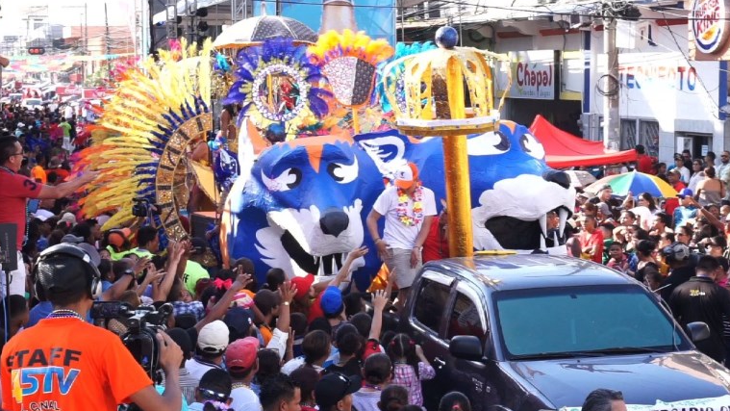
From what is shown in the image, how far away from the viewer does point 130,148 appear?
12563 millimetres

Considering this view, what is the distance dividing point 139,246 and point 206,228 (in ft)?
6.13

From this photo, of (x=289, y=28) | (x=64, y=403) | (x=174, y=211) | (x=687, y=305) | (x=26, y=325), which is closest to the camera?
(x=64, y=403)

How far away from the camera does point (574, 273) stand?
6.93 m

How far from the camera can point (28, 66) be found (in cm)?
6307

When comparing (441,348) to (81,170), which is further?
(81,170)

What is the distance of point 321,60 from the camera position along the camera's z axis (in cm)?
1189

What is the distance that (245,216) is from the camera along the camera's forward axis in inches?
412

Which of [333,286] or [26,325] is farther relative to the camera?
[333,286]

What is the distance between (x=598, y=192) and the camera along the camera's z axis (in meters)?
15.6

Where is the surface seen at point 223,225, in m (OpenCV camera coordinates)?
(-1.29, 0.18, 10.92)

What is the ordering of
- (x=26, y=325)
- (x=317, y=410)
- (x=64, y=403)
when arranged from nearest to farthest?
(x=64, y=403), (x=317, y=410), (x=26, y=325)

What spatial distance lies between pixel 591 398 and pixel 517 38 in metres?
31.0

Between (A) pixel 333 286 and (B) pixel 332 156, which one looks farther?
(B) pixel 332 156

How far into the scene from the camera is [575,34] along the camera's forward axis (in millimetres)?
30371

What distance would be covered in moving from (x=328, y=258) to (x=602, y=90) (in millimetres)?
15536

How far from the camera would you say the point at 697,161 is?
1884 cm

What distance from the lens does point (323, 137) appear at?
414 inches

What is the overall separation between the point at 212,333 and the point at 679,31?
67.3ft

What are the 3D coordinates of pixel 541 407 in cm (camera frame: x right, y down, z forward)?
(85, 97, 575)

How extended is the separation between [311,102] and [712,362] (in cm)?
616

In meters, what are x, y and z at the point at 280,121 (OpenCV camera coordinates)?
(-0.83, -0.82, 11.66)

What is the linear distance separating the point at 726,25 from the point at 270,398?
44.9ft
